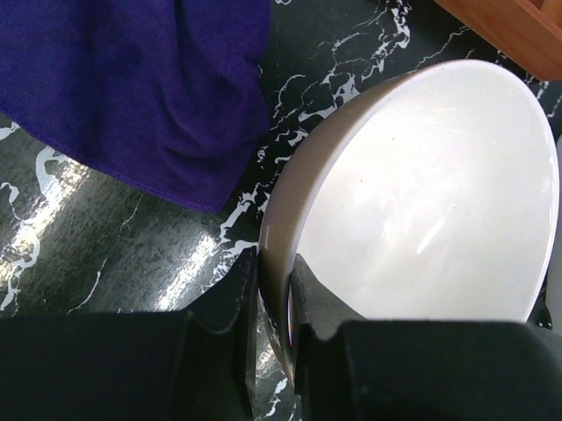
* **the point at (269, 262) distance to camera:** 5.0 inches.
* **the point at (173, 83) depth (from camera):** 8.0 inches.
* **the point at (173, 83) / the point at (269, 262) distance:** 5.4 inches.
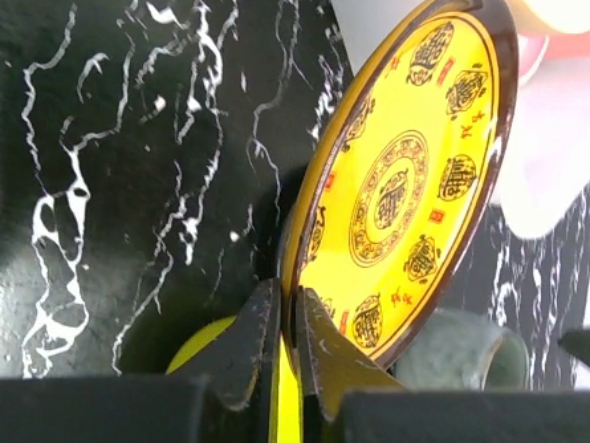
* **the point at (442, 271) distance to camera:** 9.6 inches.
* **the point at (475, 45) depth (from camera):** 7.4 inches.
* **the point at (301, 130) / the point at (330, 312) distance:** 9.9 inches.
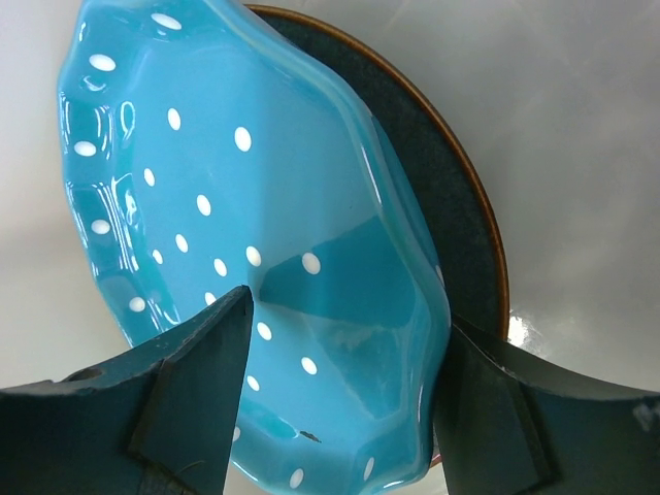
* **the point at (330, 88) distance to camera:** 4.1 inches.
* **the point at (374, 91) depth (from camera):** 5.1 inches.
* **the point at (356, 48) / the point at (330, 88) distance:** 1.2 inches.
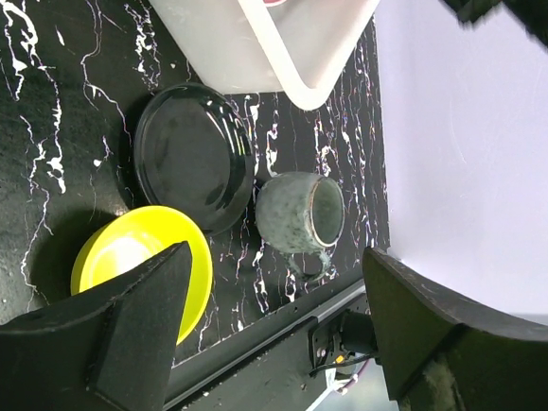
* **the point at (334, 43) distance to camera:** 14.9 inches.
* **the point at (308, 185) depth (from camera):** 15.6 inches.
* **the point at (77, 339) / the point at (105, 329) distance:** 0.4 inches.
